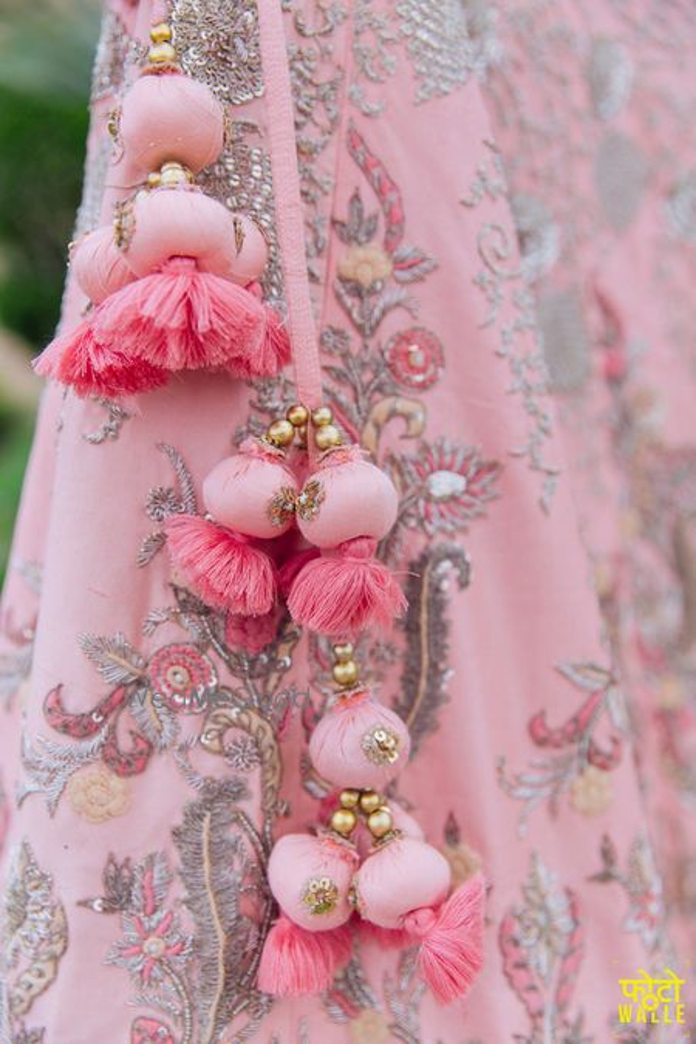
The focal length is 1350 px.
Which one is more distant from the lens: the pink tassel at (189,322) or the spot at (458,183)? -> My answer is the spot at (458,183).
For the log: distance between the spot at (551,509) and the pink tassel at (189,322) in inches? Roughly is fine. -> Looks like 6 in.
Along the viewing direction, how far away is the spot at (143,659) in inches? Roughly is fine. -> The spot at (143,659) sits about 16 in away.
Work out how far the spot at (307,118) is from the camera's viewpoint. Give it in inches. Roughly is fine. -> I'd say 17 in.
